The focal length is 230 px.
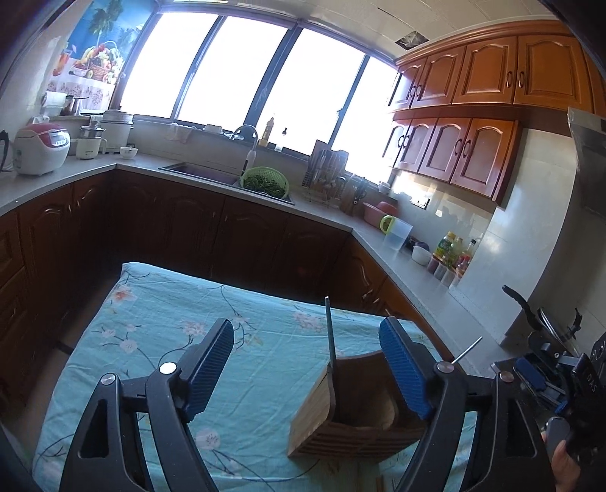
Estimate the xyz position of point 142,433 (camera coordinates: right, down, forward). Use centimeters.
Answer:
(-17.8, 18.9, 16.0)

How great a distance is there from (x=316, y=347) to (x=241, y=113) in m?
1.845

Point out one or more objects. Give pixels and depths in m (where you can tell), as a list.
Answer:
- L-shaped kitchen counter (416, 268)
- green colander (265, 182): 1.450 m
- jug (396, 235): 1.300 m
- brown wooden utensil holder (356, 416)
- teal floral cloth (159, 326): 0.311 m
- knife rack (326, 170): 1.631 m

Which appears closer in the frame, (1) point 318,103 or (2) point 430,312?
(2) point 430,312

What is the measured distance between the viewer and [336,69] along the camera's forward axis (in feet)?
4.765

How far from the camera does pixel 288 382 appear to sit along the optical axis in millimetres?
322

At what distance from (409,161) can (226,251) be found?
132.5cm

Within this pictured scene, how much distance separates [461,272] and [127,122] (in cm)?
226.6

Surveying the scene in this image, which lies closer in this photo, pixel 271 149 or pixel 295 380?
pixel 295 380

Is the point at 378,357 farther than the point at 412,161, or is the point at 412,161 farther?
the point at 412,161

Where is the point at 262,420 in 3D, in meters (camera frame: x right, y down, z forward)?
(-0.054, 0.201, 0.247)

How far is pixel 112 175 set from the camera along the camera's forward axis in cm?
93.4

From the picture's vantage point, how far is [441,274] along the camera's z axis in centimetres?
109.4

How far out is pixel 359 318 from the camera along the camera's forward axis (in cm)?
56.3

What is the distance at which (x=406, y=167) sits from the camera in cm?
142.8

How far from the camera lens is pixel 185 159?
158.7 cm

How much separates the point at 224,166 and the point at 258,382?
1728 millimetres

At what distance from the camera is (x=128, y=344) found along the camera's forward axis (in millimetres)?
252
